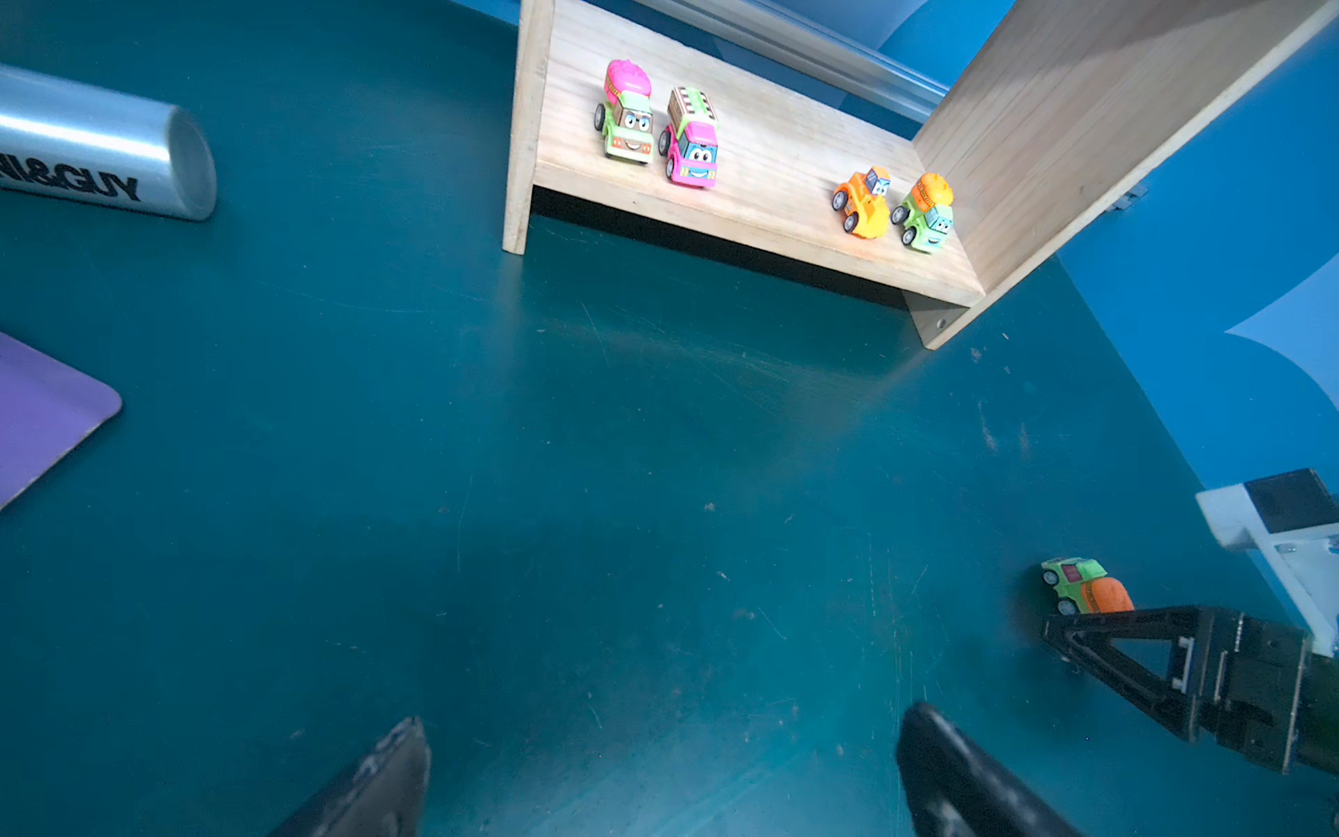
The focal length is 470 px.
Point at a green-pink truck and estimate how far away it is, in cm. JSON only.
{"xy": [628, 111], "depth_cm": 26.8}
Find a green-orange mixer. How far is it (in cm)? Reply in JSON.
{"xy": [925, 215], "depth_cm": 35.7}
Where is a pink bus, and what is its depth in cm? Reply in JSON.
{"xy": [692, 137], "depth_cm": 27.7}
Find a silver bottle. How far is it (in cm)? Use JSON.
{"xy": [102, 144], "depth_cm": 20.6}
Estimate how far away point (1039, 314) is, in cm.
56.0
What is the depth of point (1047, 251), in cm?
35.4
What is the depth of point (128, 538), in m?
0.181
